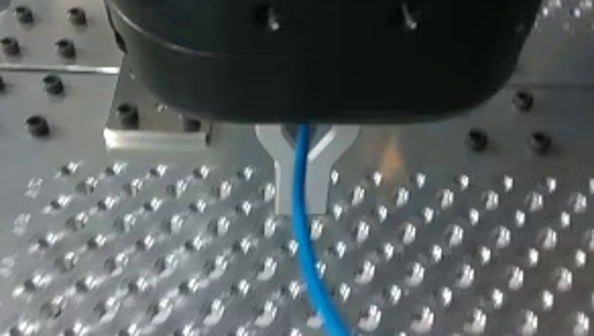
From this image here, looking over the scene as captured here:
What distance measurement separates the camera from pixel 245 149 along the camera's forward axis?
0.963ft

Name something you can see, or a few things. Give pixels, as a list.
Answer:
- blue cable (326, 298)

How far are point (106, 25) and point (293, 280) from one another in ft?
0.644

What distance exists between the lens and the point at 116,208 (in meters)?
0.263

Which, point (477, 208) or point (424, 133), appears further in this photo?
point (424, 133)

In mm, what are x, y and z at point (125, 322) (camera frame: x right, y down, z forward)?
(-64, 58, 228)

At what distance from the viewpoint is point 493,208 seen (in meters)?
0.281

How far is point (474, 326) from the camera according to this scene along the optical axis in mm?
241

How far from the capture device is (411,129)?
12.26 inches

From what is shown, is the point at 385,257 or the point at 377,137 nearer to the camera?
the point at 385,257

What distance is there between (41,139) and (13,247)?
6.2cm

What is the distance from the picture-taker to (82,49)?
0.335m

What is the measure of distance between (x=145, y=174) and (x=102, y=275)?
56 mm

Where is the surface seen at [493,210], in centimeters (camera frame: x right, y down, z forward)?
(8.6, 1.9, 28.0)

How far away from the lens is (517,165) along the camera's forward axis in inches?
11.83

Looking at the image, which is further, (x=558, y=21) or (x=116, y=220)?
(x=558, y=21)

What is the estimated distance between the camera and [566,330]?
9.56 inches

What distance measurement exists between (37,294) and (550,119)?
0.843ft
